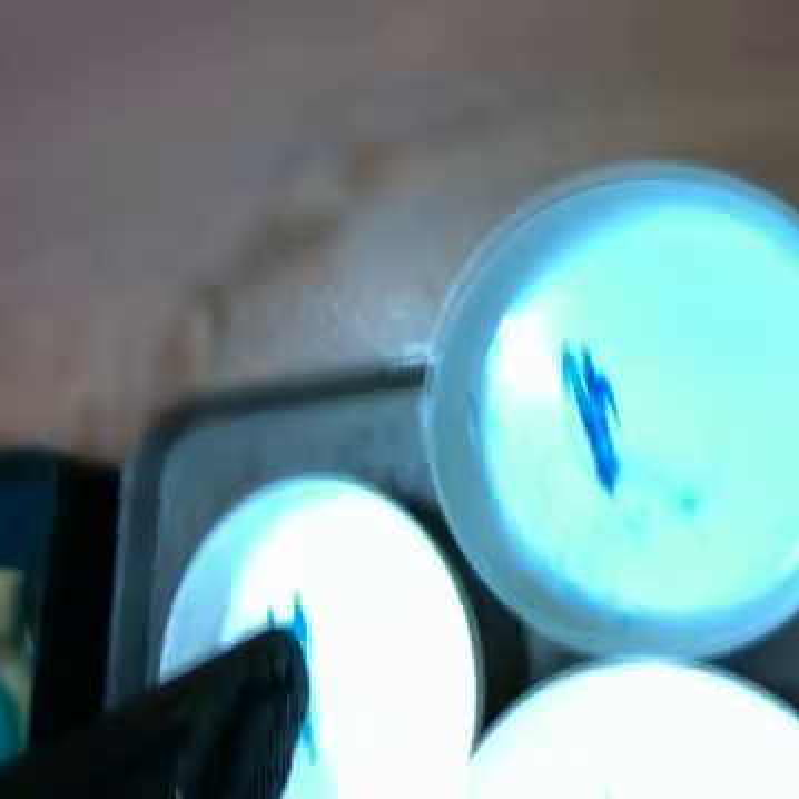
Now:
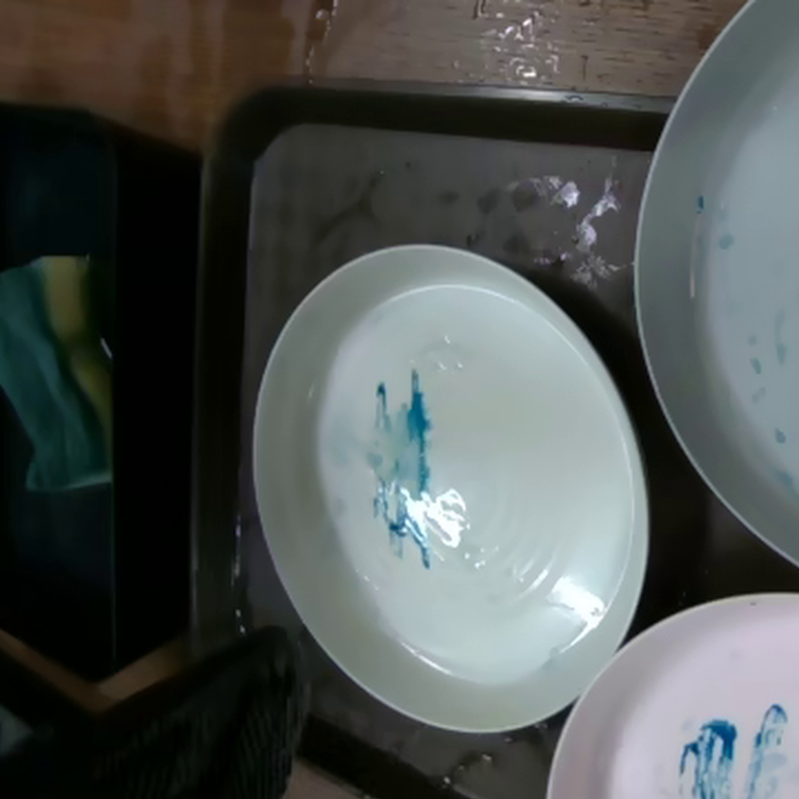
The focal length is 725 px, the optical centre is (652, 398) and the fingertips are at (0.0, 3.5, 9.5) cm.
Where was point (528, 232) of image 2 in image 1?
[371, 462]
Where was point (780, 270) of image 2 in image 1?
[530, 438]
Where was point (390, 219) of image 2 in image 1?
[272, 475]
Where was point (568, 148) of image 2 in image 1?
[394, 399]
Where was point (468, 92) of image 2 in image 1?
[321, 376]
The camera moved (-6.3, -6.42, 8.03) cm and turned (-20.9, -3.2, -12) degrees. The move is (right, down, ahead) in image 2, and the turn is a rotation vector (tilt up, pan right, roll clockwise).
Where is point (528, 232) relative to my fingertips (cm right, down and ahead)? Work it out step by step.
In image 1: (371, 462)
Lens distortion: small
Without the rotation = (371, 462) rotated by (20.9, 3.2, 12) degrees = (425, 137)
Parallax in x = 425 − 528 = -103 px
Pixels from centre = 425 − 652 = -227 px
Depth = (focal length × move right − pixels from centre × move ahead) / parallax = (725 × (-6.3) − (-227) × 8.03) / (-103) = (-4567.5 − (-1822.81)) / (-103) = -2744.69 / (-103) = 26.6 cm
Right of the camera = (x − centre x) × depth / focal length = (528 − 652) × 26.6 / 725 = -4.5 cm
Down from the camera = (y − centre y) × depth / focal length = (232 − 398) × 26.6 / 725 = -6.1 cm
From the fingertips = (right, down, depth) − fingertips = (-4.5, -6.1, 26.6) − (0.0, 3.5, 9.5) = (-4.5, -9.6, 17.1) cm
Between the fingers? no
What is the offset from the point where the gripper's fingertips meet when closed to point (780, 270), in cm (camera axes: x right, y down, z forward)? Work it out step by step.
In image 1: (530, 438)
Lens distortion: small
Without the rotation = (530, 438) rotated by (20.9, 3.2, 12) degrees = (589, 145)
Parallax in x = 589 − 780 = -191 px
Pixels from centre = 589 − 652 = -63 px
Depth = (focal length × move right − pixels from centre × move ahead) / parallax = (725 × (-6.3) − (-63) × 8.03) / (-191) = (-4567.5 − (-505.89)) / (-191) = -4061.61 / (-191) = 21.3 cm
Right of the camera = (x − centre x) × depth / focal length = (780 − 652) × 21.3 / 725 = 3.8 cm
Down from the camera = (y − centre y) × depth / focal length = (270 − 398) × 21.3 / 725 = -3.8 cm
From the fingertips = (right, down, depth) − fingertips = (3.8, -3.8, 21.3) − (0.0, 3.5, 9.5) = (3.8, -7.3, 11.8) cm
Between the fingers? no
